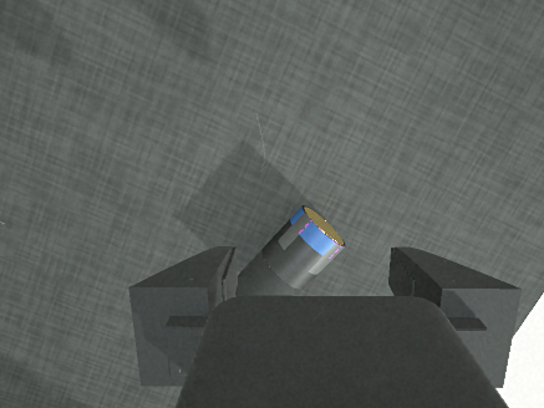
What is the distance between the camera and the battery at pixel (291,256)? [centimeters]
Close to 19.4 centimeters.
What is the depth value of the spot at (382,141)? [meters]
I'd estimate 0.207 meters.
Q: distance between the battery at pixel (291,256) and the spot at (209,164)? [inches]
Best guess: 2.8 inches.
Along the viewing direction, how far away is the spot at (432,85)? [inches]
It's 7.8 inches away.
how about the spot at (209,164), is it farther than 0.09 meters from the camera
yep
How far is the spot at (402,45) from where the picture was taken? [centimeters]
19.3 centimeters.
